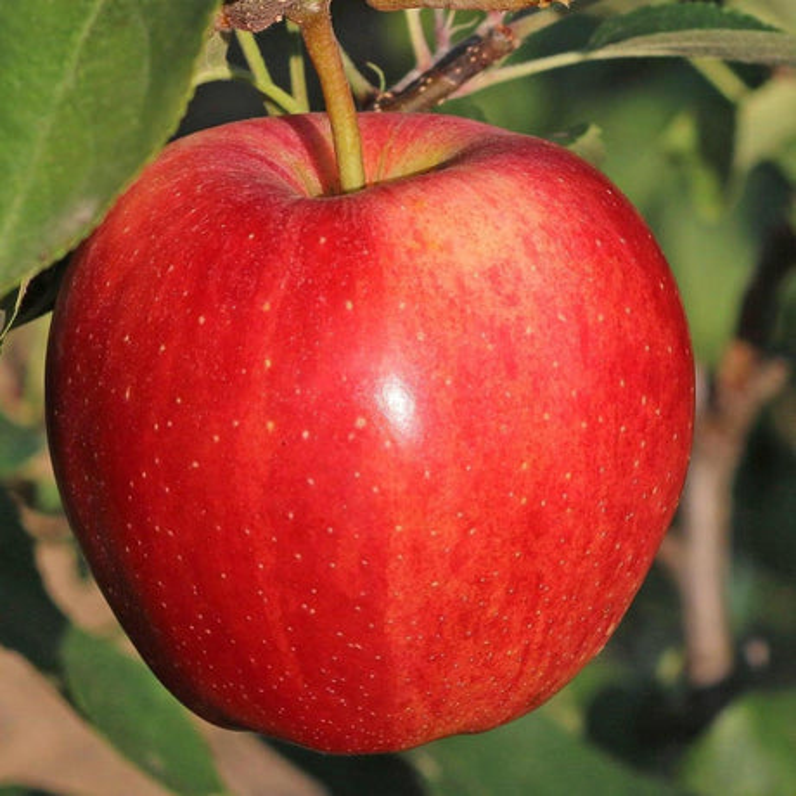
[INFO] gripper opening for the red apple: 0.076 metres
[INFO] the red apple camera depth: 0.251 metres
